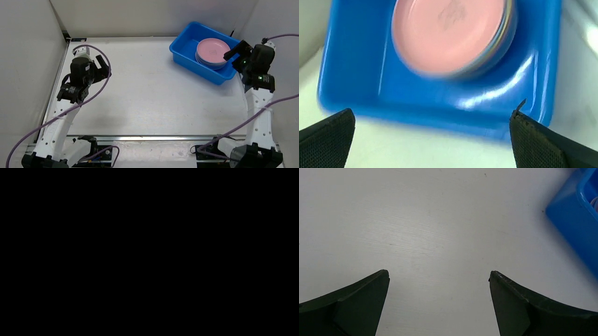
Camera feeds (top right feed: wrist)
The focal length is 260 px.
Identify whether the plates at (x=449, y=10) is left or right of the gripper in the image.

right

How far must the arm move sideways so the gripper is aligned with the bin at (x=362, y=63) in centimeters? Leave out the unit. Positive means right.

-15.6

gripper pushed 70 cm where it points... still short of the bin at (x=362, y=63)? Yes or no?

no

